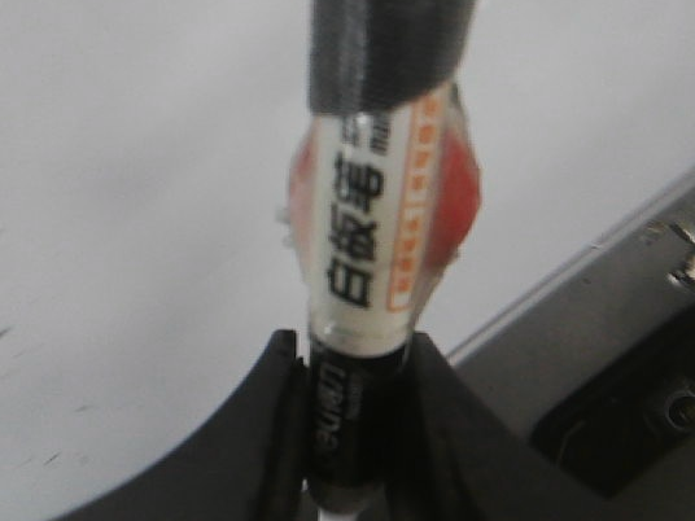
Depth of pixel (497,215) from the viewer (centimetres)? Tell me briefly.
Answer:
It's roughly 31.3 cm from the lens.
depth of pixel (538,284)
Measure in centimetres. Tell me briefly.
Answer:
Maybe 37.8 cm.
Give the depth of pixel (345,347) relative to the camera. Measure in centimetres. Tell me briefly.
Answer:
Roughly 9.2 cm from the viewpoint.
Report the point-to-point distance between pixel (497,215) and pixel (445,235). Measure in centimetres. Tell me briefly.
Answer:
About 23.3 cm, straight-line.
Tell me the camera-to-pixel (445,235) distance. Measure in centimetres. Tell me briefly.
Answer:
8.8 cm or so.
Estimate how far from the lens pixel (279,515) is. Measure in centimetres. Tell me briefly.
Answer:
7.6 cm.
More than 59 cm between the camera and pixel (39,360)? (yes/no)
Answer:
no
